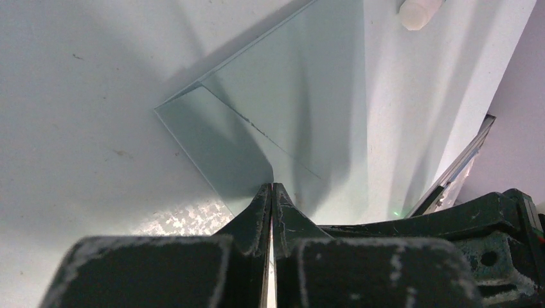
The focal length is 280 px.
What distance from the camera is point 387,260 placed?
32mm

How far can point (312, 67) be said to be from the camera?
5.37 inches

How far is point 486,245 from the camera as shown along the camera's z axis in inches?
5.08

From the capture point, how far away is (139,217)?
110 mm

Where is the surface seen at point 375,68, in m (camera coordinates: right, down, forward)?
(0.065, -0.055, 0.177)

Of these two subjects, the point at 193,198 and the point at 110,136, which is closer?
the point at 110,136

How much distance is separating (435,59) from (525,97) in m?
0.433

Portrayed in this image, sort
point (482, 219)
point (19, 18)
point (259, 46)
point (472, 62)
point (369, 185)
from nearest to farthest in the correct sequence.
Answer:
point (19, 18) → point (259, 46) → point (482, 219) → point (369, 185) → point (472, 62)

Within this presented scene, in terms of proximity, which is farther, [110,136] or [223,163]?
[223,163]

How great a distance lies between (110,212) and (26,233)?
0.076ft

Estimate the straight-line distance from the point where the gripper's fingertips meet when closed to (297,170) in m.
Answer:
0.028

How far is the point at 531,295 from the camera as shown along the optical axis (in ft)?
0.384

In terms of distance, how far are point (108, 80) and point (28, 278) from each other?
0.072 metres

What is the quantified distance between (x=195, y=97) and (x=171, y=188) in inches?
1.54

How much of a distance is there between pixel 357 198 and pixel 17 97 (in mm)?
244

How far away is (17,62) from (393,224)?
0.187m

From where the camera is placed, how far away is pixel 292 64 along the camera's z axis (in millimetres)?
127

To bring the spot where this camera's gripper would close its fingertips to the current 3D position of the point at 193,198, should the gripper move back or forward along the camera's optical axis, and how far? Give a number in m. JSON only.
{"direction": "back", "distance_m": 0.025}

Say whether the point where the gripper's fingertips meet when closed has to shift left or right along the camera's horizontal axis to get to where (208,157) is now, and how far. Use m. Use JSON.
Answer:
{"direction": "left", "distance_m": 0.027}

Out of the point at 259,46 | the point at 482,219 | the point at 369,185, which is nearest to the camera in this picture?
the point at 259,46

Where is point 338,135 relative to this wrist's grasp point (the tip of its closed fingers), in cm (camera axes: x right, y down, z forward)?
(4.4, -3.2, 3.5)

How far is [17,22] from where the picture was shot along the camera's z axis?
0.064 metres

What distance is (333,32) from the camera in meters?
0.135

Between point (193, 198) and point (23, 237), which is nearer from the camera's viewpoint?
point (23, 237)

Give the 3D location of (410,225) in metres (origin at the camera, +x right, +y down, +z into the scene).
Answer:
(0.083, 0.043, 0.167)

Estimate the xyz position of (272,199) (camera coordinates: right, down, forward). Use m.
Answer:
(-0.001, 0.020, 0.119)

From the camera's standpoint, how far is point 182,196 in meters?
0.119
